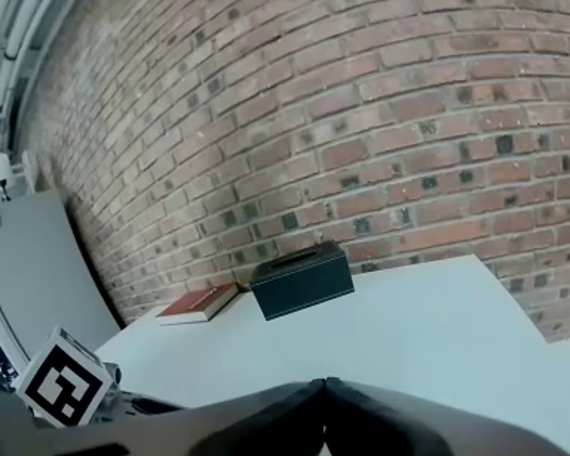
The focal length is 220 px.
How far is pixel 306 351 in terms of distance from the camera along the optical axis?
315 millimetres

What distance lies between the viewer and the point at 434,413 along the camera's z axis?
5.1 cm

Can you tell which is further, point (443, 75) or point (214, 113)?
point (214, 113)

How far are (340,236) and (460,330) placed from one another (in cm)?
34.8

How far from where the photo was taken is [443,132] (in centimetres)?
38.9

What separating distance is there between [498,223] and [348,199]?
0.357 metres

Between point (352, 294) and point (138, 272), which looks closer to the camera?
point (352, 294)

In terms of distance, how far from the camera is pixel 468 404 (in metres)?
0.126

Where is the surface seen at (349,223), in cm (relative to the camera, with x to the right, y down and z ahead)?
(15.1, -1.3, 51.7)

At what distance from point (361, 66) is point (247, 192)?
40.2 cm

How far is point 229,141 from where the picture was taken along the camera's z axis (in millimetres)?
589

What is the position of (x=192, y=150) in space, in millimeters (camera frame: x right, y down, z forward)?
(-267, -222, 639)

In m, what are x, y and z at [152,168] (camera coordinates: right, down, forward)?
(-0.439, -0.202, 0.719)

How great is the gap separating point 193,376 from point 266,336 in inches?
6.18

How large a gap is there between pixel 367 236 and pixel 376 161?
17.5 centimetres

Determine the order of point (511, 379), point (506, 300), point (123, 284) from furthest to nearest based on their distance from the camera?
point (123, 284) > point (506, 300) > point (511, 379)

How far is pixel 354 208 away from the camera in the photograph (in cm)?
50.6

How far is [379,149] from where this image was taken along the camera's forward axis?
0.453 metres

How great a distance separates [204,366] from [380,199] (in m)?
0.503

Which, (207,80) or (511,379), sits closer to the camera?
(511,379)

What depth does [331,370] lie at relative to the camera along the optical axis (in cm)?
25.5

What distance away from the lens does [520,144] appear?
0.317m

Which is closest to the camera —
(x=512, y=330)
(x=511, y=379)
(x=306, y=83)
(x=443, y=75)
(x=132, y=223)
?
(x=511, y=379)
